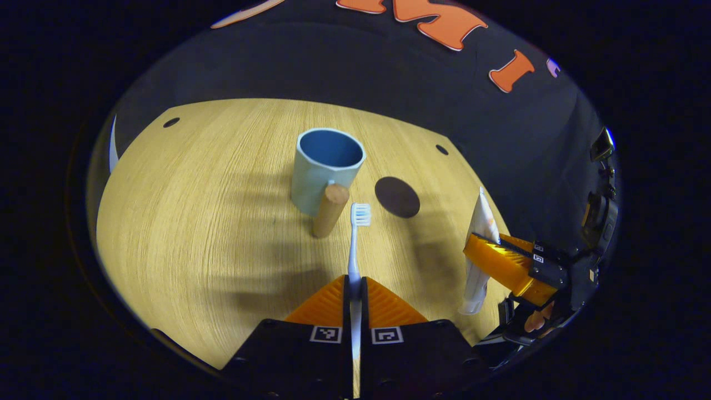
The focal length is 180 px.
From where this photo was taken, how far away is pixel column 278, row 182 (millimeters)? roughly 287 mm
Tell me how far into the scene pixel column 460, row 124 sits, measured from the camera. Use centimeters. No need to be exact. roughly 45 cm
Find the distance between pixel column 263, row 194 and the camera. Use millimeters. roughly 265 mm
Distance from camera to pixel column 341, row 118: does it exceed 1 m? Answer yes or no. no
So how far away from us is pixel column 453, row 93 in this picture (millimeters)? roughly 380 mm
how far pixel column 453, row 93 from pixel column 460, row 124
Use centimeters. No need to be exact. roughly 12 cm
